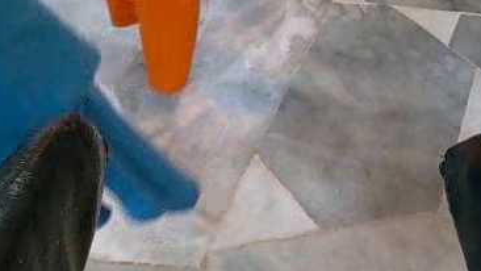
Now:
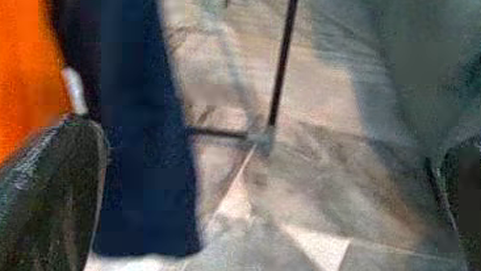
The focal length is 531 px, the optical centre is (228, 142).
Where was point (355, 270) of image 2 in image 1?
[468, 35]
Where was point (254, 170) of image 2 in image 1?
out of view
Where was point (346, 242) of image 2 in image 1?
[457, 15]
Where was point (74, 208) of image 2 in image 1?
on the gripper
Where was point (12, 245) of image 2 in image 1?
on the gripper
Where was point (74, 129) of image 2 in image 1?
on the gripper
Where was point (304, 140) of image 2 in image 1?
out of view
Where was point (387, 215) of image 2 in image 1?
out of view
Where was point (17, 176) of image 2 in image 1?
on the gripper
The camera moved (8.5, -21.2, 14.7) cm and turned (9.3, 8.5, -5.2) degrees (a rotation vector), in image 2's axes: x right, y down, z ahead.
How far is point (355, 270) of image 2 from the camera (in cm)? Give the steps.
Match in image 1: (468, 35)
Lens distortion: small
Corrected for the turn = (468, 35) rotated by (-9.3, -8.5, 5.2) degrees = (380, 143)
Parallax in y = 143 - 270 = -127 px
Pixels from centre = 143 - 142 = 1 px
Depth = (focal length * move down - pixels from centre * move ahead) / parallax = (531 * (-21.2) - 1 * 14.7) / (-127) = (-11257.2 - 14.7) / (-127) = -11271.9 / (-127) = 88.8 cm
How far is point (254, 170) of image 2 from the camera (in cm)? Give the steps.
Match in image 1: out of view, so can't triangulate
Depth by eye: about 101.4 cm
